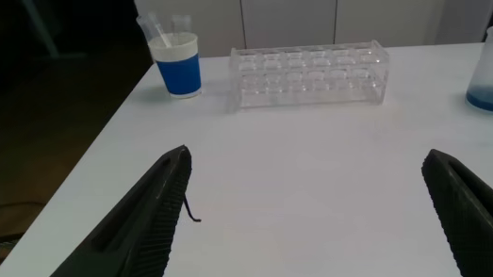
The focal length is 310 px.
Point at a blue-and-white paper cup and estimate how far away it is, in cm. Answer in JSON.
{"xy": [175, 57], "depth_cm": 47.4}
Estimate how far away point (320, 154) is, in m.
0.392
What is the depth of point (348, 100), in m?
0.487
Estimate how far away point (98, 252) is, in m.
0.072
